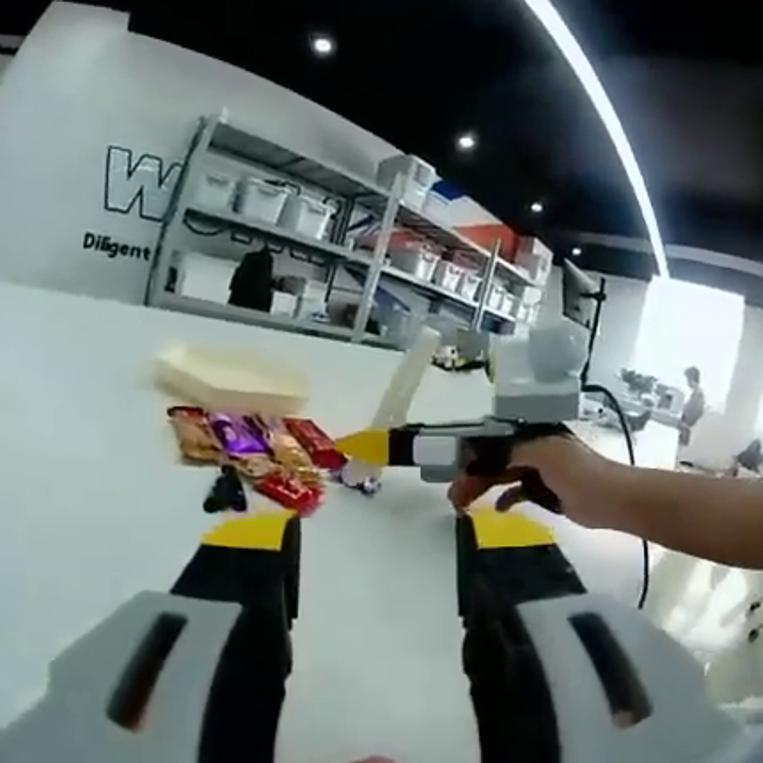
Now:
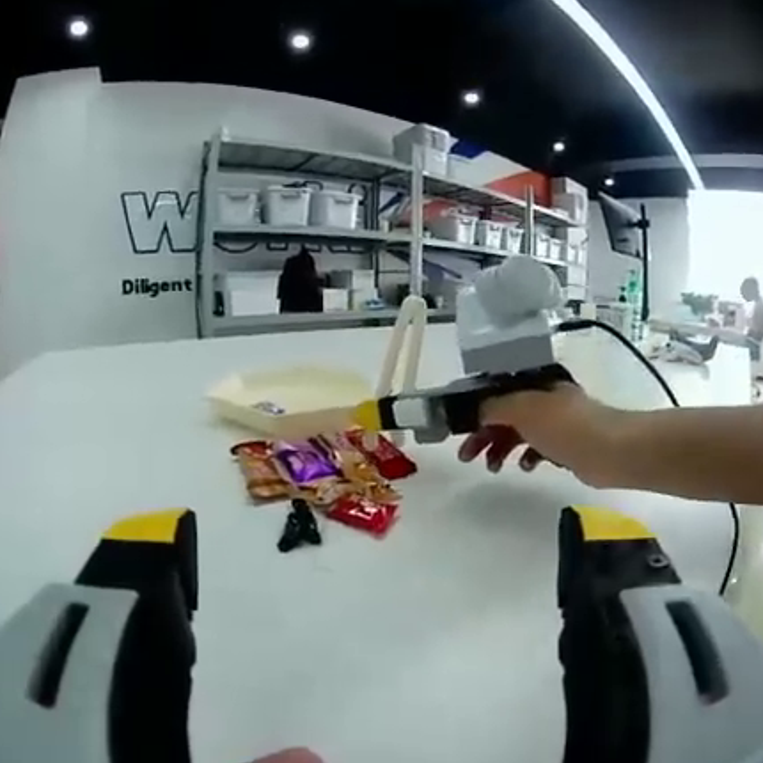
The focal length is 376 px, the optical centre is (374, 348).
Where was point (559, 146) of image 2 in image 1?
[537, 207]
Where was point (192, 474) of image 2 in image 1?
[130, 431]
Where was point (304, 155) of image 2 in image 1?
[292, 156]
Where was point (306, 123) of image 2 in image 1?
[302, 125]
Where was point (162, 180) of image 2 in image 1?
[151, 143]
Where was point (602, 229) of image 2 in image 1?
[558, 294]
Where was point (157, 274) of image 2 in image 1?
[120, 235]
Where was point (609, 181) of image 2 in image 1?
[576, 251]
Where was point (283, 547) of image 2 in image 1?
[208, 507]
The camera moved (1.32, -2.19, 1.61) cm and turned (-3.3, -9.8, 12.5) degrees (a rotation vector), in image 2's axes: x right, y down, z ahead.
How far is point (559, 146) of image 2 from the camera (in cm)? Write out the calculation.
Match in image 1: (537, 207)
Lens distortion: too large to triangulate
Estimated depth ≈ 375.4 cm
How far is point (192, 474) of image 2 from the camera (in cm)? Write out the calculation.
Match in image 1: (130, 431)
Lens distortion: too large to triangulate
Estimated depth ≈ 29.3 cm
